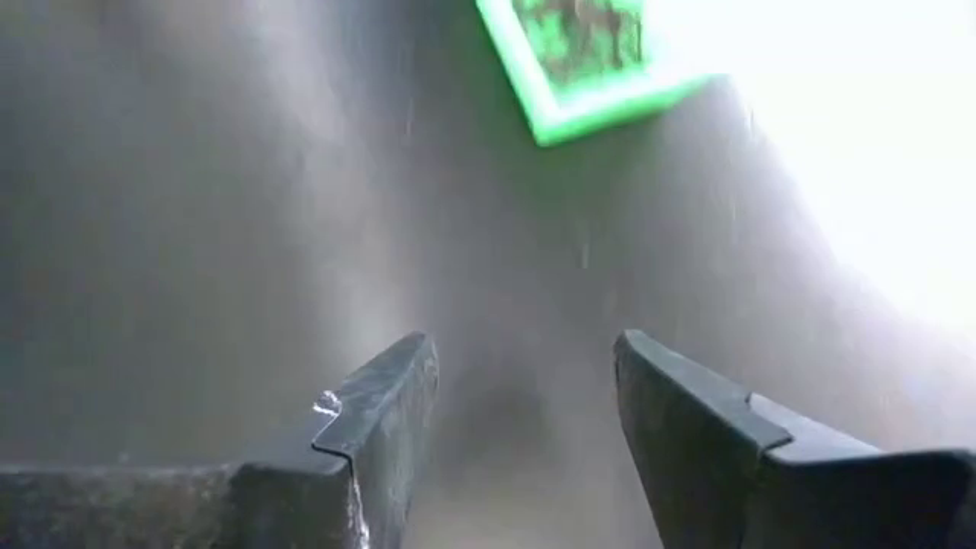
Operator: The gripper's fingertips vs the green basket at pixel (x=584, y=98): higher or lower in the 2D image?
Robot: lower
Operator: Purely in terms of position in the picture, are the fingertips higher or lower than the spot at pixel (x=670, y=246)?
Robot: lower
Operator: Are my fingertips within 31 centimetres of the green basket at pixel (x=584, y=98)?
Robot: yep
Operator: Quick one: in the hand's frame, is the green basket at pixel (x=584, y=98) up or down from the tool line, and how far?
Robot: 5.2 centimetres up
